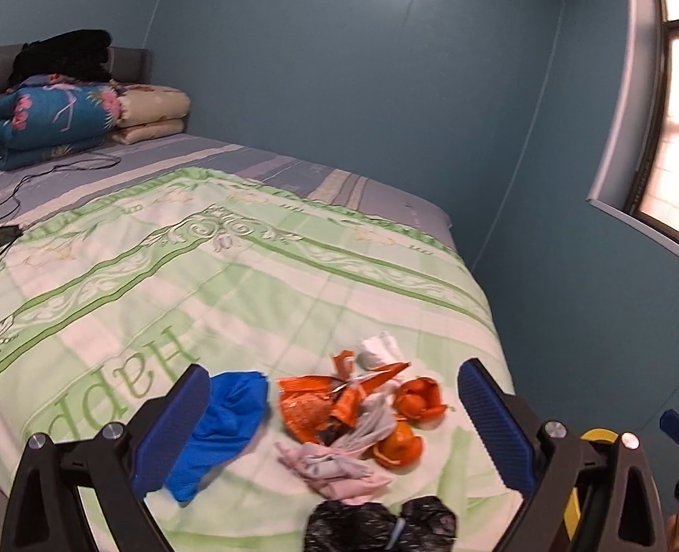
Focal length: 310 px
Question: Give me the depth of the knotted black plastic bag at (379, 536). Give it in cm.
Answer: The depth of the knotted black plastic bag at (379, 536) is 17.3 centimetres.

Question: Depth estimate for the white tissue wad at (379, 349), please. Give it in cm.
Answer: From where the picture was taken, the white tissue wad at (379, 349) is about 38.6 centimetres away.

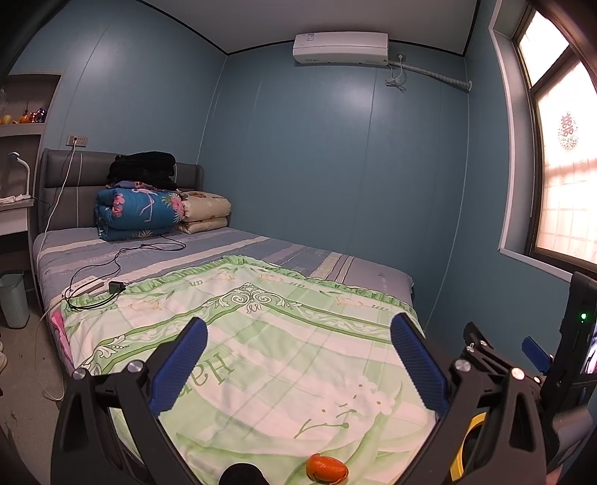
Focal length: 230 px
Question: Give me the depth of the quilt at (269, 336). Give it in cm.
Answer: The depth of the quilt at (269, 336) is 59.4 centimetres.

Question: Depth estimate for the point at (453, 207), please. Give it in cm.
Answer: From where the picture was taken, the point at (453, 207) is about 149.2 centimetres away.

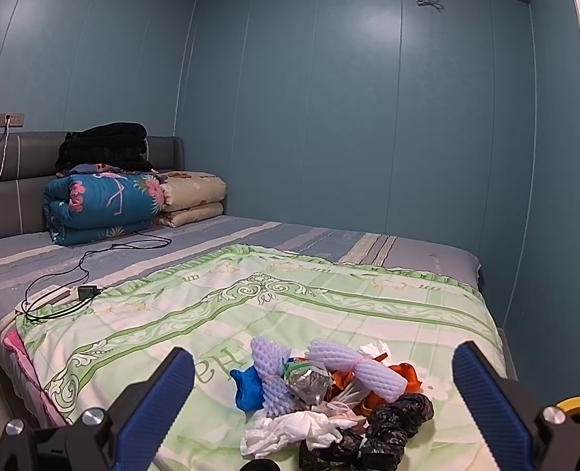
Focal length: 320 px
Question: Give me the depth of the bed at (375, 278). Give it in cm.
Answer: The depth of the bed at (375, 278) is 95.4 centimetres.

Question: Depth estimate for the blue scrap at (247, 386), please. Give it in cm.
Answer: From where the picture was taken, the blue scrap at (247, 386) is about 40.1 centimetres away.

